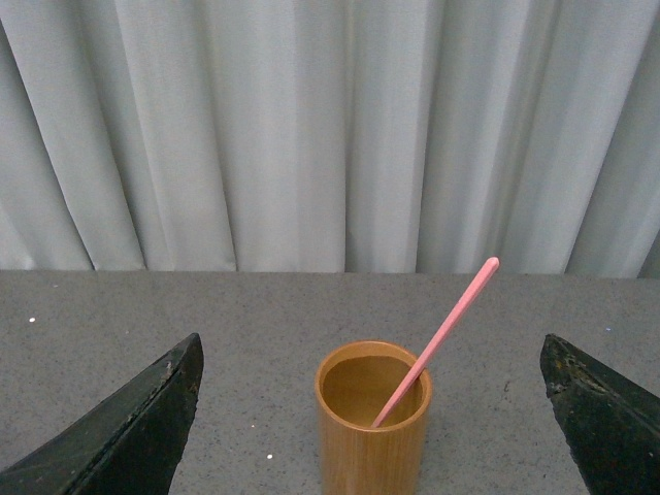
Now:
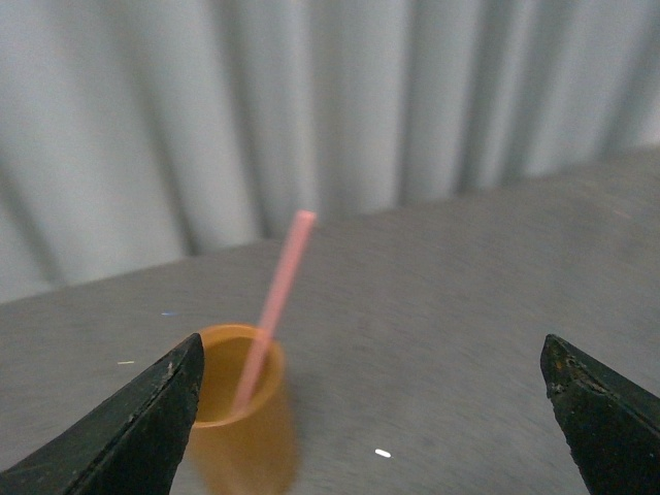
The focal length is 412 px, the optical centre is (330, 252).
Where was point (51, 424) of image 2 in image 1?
[211, 380]
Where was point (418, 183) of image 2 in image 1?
[595, 254]
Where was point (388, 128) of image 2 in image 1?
[576, 191]
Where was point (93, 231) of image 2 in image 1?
[276, 230]
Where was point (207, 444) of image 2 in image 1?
[347, 445]
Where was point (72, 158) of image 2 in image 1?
[279, 166]
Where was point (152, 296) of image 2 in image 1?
[308, 298]
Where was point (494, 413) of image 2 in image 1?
out of view
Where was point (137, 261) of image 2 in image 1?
[302, 264]
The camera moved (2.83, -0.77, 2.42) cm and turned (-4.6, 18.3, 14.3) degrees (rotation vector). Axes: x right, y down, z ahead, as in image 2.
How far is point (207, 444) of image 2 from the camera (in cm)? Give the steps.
Match in image 1: (347, 445)
Lens distortion: small
Corrected for the turn = (347, 445) rotated by (4.6, -18.3, -14.3) degrees = (259, 416)
Shift in x = 259 - 207 = 52 px
Pixels from centre = 259 - 330 = -71 px
Depth = (focal length * move right - pixels from centre * move ahead) / shift = (412 * 2.83 - (-71) * 2.42) / 52 = (1165.96 - (-171.82)) / 52 = 1337.78 / 52 = 25.7 cm
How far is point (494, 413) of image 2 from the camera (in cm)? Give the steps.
Match in image 1: out of view, so can't triangulate
Depth by eye: about 38.3 cm
